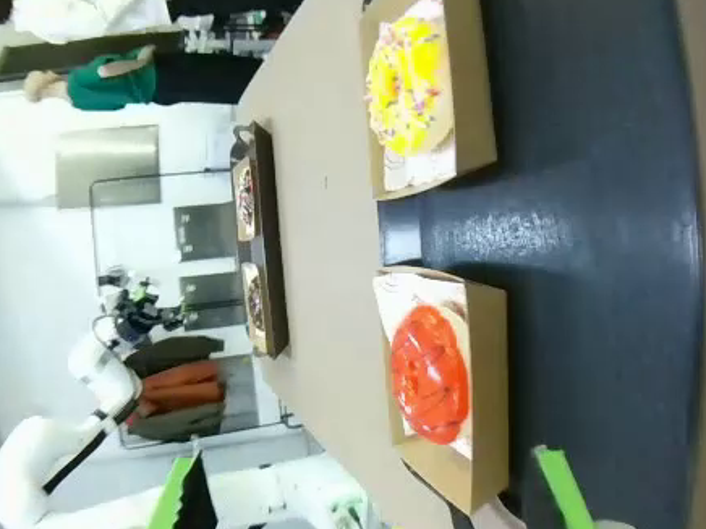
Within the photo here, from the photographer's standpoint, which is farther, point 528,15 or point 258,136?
point 258,136

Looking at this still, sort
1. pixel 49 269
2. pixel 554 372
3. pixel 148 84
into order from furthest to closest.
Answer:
pixel 49 269 → pixel 148 84 → pixel 554 372

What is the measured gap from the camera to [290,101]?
2.561 ft

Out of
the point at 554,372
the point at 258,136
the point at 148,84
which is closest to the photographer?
the point at 554,372

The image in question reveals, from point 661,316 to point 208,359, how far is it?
403.8 cm

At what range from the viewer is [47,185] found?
3771 mm

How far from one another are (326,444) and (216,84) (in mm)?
2411

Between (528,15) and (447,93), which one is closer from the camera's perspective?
(528,15)

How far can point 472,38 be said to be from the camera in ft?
1.062

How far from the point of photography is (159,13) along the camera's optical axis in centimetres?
211.7

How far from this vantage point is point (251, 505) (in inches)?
39.56

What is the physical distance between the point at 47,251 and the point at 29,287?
28.4cm

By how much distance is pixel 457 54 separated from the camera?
31.8cm

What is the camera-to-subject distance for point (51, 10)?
194.1cm

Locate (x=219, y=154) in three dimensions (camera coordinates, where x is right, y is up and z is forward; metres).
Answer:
(-0.961, 0.801, 4.129)

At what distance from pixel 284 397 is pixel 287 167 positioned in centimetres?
41.1

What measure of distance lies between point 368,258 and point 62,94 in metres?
2.698

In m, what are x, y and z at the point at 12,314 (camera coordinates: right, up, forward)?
(-2.418, -0.324, 3.682)

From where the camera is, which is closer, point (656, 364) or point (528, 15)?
point (656, 364)

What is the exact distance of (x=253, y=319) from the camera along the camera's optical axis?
0.988 metres

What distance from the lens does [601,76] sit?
245 mm

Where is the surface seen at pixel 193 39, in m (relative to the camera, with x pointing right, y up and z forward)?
(-0.827, 1.181, 2.847)

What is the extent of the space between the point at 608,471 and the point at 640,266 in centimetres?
10.4
